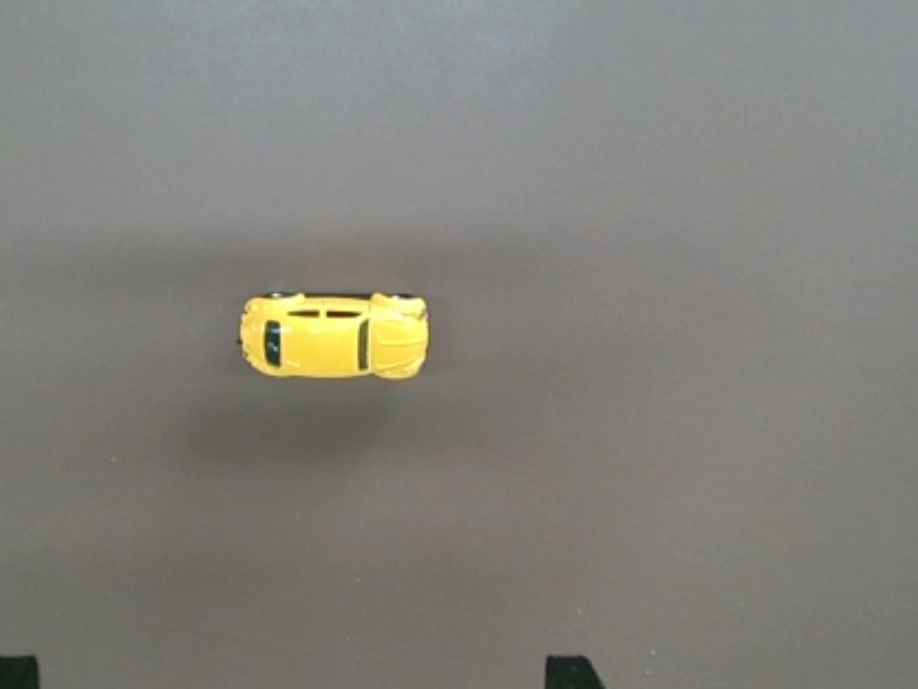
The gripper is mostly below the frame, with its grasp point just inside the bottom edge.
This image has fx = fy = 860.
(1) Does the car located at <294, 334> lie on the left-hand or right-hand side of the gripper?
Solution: Left for the car located at <294, 334>.
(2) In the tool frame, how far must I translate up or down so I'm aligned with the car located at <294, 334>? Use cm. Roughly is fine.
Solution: You'd move 4 centimetres up.
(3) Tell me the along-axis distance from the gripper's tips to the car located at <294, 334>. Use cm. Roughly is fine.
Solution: 30 centimetres more.
